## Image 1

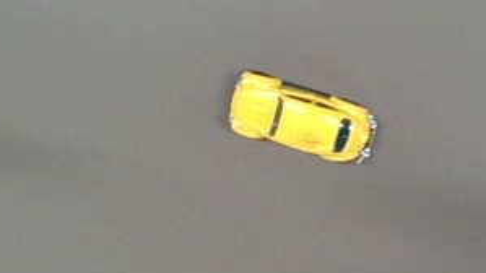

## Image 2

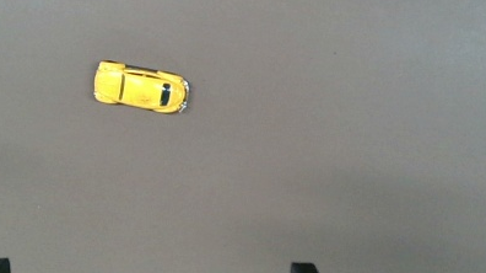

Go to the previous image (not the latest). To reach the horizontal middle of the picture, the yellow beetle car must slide left.
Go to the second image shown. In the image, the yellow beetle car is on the left.
